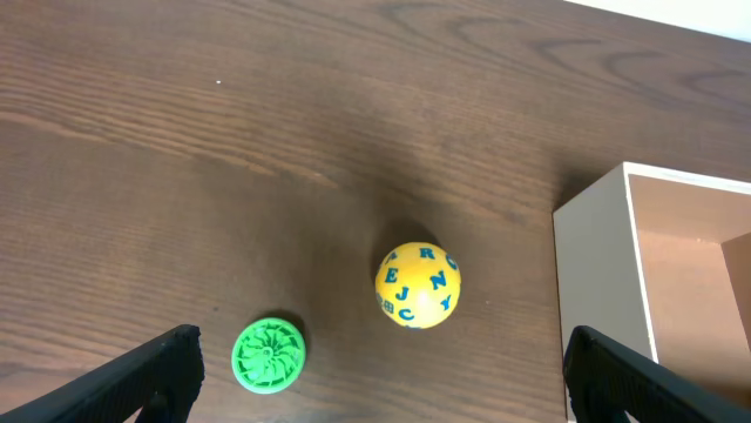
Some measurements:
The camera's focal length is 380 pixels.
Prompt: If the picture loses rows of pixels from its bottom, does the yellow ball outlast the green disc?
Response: yes

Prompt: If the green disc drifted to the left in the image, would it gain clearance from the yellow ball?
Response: yes

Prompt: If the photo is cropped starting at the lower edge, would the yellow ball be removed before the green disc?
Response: no

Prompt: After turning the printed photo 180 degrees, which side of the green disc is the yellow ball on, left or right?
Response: left

